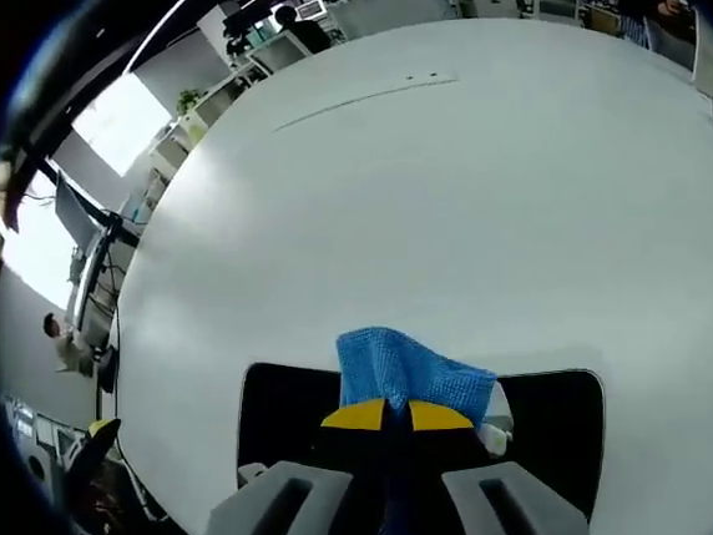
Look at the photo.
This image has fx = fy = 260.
- camera-to-cloth @ (408, 367) distance (centimeters): 10.8
- the spot at (191, 417) z distance from camera (centimeters): 17.6
- closer: the spot at (203, 438) or the spot at (183, 154): spot at (203, 438)
- sensor-to-spot at (536, 246) distance (centimeters): 13.2
- more distant: the spot at (546, 291) or the spot at (345, 157): spot at (345, 157)
